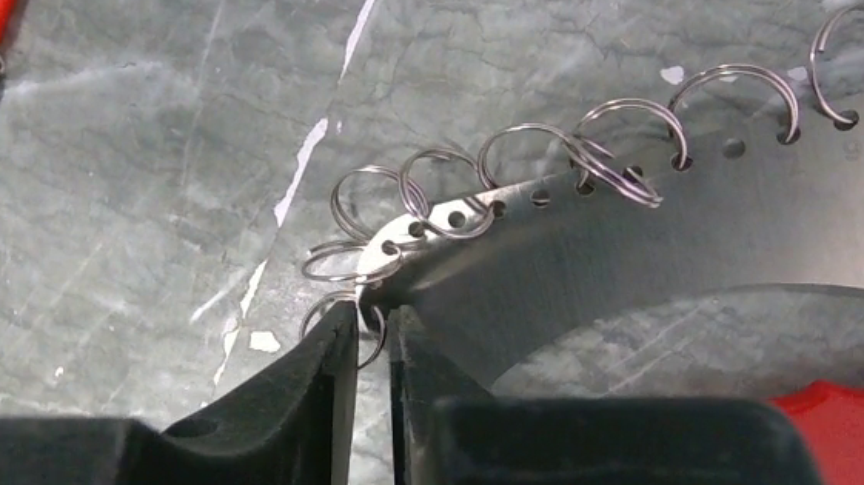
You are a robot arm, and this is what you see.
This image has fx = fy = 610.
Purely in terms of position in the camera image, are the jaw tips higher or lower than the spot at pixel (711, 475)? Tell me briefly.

In the camera image, the jaw tips appear higher than the spot at pixel (711, 475).

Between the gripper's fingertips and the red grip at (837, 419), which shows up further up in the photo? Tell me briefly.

The gripper's fingertips are further up in the photo.

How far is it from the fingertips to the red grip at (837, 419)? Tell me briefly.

I'd put it at 0.102 m.

